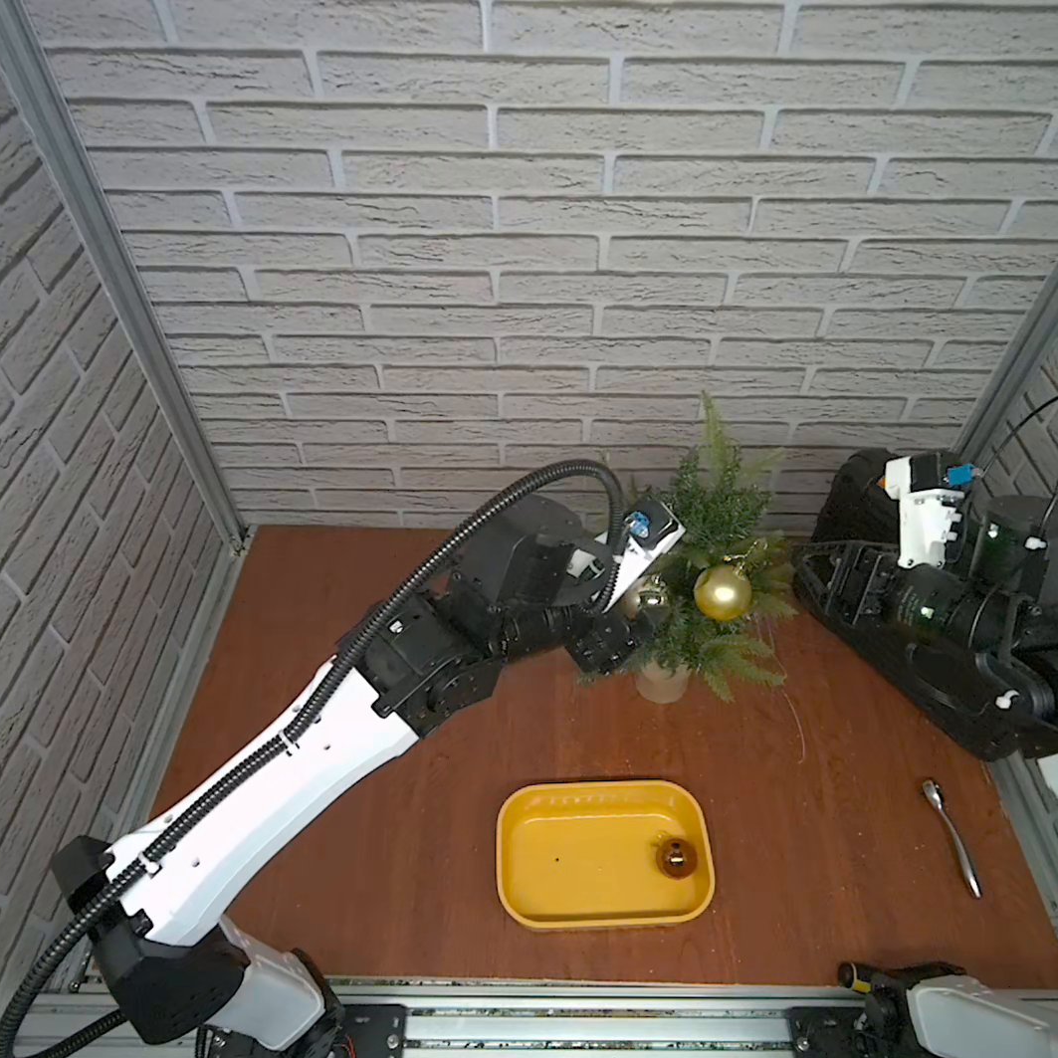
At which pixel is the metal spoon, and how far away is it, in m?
(934, 790), 0.921 m
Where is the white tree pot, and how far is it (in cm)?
(656, 687), 100.3 cm
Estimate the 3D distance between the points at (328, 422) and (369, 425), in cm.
6.3
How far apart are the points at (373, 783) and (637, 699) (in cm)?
38.0
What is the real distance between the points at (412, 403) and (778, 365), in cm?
54.0
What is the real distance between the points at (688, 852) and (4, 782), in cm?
74.3
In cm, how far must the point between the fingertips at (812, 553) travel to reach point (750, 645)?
18.7
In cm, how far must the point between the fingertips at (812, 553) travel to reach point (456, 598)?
36.4
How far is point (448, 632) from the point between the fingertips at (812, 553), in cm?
38.2
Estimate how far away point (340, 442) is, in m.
1.13
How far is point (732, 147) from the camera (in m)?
0.81
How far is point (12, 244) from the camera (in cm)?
74.0
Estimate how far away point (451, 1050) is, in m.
0.77
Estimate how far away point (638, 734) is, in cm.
99.1
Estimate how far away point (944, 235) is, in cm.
88.9
